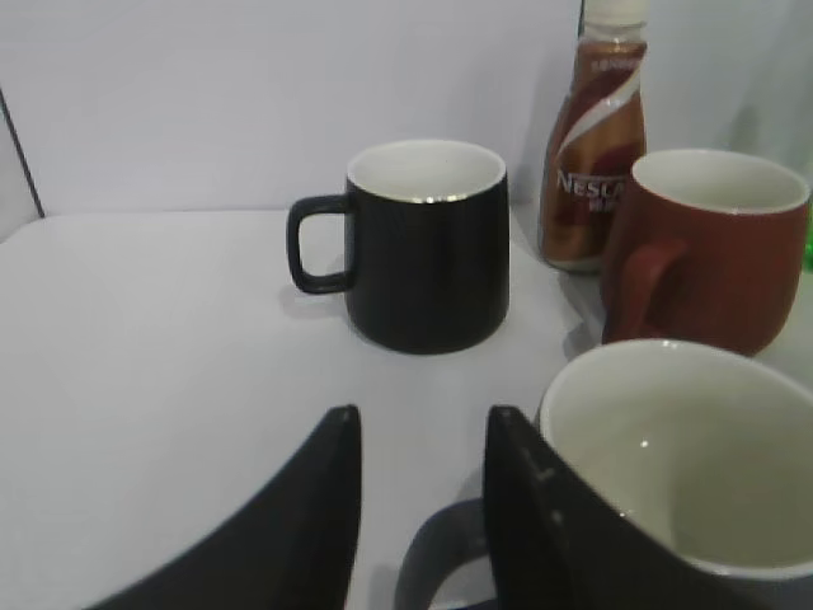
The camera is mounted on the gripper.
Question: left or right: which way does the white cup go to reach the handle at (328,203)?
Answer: Left.

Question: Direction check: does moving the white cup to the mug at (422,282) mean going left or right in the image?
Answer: Left.

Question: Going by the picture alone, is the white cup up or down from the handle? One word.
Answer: Down.

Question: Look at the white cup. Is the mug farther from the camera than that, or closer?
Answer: Farther.

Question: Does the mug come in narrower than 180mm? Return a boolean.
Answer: True

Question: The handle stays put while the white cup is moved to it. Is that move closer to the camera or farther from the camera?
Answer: Farther.

